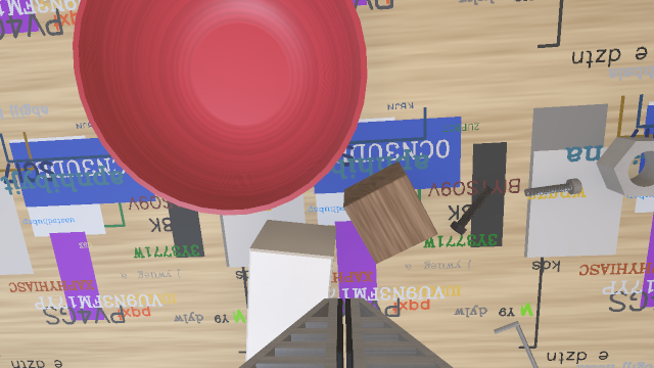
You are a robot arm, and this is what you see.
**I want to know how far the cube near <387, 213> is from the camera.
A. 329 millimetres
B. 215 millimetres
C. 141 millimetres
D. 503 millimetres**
B.

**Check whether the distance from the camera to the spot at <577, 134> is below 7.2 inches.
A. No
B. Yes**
A.

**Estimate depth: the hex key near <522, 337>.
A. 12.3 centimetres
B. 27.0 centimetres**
B.

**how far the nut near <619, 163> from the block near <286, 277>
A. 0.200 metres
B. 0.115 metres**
A.

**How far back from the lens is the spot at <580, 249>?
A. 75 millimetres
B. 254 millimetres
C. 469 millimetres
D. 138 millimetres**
B.

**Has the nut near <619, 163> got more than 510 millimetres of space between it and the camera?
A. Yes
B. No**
B.

